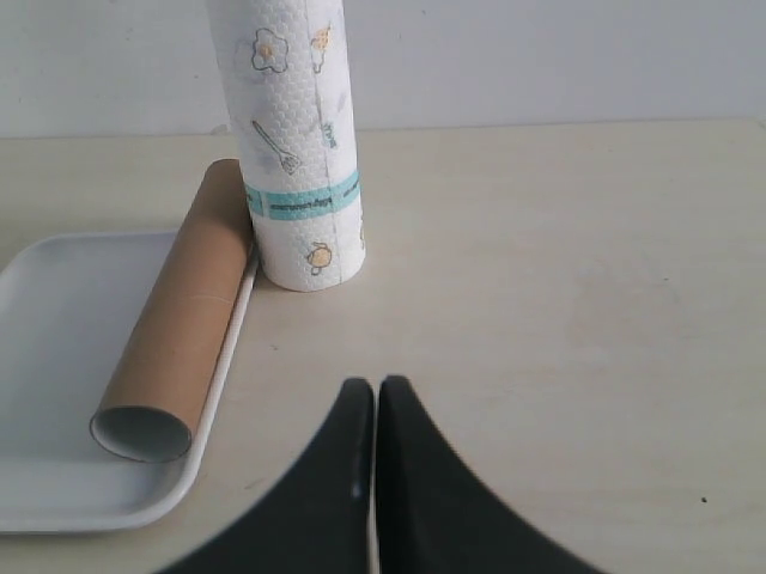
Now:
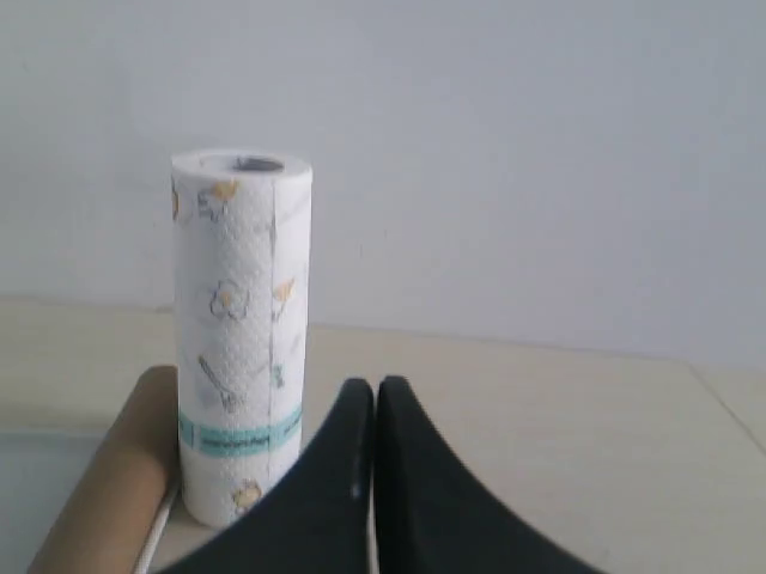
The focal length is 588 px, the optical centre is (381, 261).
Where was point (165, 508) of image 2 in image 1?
[249, 277]
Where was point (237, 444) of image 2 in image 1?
[303, 206]
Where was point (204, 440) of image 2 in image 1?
[272, 206]
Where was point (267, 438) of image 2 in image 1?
[329, 199]
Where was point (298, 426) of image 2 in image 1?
[357, 192]
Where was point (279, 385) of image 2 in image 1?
[332, 145]
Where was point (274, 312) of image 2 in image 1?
[315, 63]
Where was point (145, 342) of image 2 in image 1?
[206, 160]
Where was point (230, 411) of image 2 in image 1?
[290, 173]
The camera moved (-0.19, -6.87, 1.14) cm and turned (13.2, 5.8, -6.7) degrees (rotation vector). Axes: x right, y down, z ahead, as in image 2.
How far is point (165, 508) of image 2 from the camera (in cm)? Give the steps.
Match in image 1: (249, 277)
Lens distortion: small
Without the rotation = (249, 277) rotated by (-13.2, -5.8, 6.7) degrees = (170, 398)
Parallax in y = 398 − 508 = -110 px
Pixels from centre = 398 − 261 = 137 px
Depth = (focal length × move down − pixels from centre × move ahead) ÷ parallax = (588 × (-6.87) − 137 × 1.14) ÷ (-110) = (-4039.56 − 156.18) ÷ (-110) = -4195.74 ÷ (-110) = 38.1 cm
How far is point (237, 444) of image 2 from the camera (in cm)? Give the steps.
Match in image 1: (303, 206)
Lens distortion: small
Without the rotation = (303, 206) rotated by (-13.2, -5.8, 6.7) degrees = (240, 330)
Parallax in y = 330 − 444 = -114 px
Pixels from centre = 330 − 261 = 69 px
Depth = (focal length × move down − pixels from centre × move ahead) ÷ parallax = (588 × (-6.87) − 69 × 1.14) ÷ (-114) = (-4039.56 − 78.66) ÷ (-114) = -4118.22 ÷ (-114) = 36.1 cm
